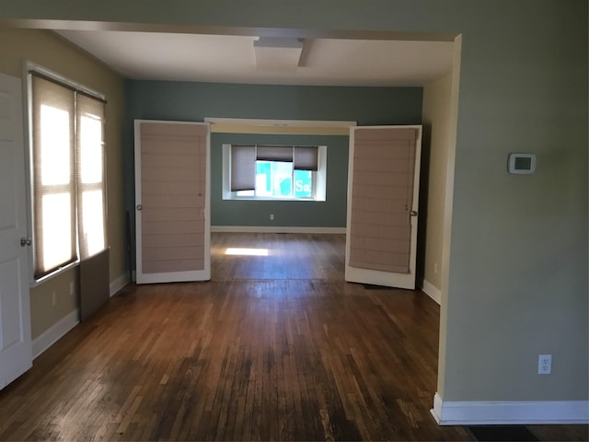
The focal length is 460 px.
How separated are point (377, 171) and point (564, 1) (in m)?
3.27

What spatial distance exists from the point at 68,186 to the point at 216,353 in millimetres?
1912

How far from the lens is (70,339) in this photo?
12.6 ft

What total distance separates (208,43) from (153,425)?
295 cm

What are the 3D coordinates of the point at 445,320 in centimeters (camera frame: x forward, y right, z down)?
(261, 86, 57)

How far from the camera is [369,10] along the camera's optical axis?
2.35 metres

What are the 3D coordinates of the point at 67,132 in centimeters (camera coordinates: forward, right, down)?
(388, -192, -75)

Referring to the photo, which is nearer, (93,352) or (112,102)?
(93,352)

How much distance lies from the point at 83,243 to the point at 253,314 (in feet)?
5.71

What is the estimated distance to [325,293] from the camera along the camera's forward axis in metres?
5.46

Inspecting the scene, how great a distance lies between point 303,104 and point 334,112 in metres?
0.42

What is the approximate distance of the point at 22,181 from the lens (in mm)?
3029

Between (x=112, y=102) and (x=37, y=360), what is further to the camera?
(x=112, y=102)

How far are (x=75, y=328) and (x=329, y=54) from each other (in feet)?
11.1

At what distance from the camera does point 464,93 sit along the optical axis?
246 centimetres

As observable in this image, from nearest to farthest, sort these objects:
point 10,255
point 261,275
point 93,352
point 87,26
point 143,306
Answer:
point 87,26
point 10,255
point 93,352
point 143,306
point 261,275

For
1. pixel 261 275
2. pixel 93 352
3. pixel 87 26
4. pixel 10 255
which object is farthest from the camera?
pixel 261 275

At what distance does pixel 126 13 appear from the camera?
2.31 metres

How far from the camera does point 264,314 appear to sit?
459 centimetres

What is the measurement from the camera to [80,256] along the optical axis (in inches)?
165

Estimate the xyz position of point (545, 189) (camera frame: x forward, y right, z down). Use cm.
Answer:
(255, 140, -18)

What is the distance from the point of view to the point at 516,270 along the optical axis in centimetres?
258

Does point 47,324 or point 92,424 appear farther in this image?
point 47,324
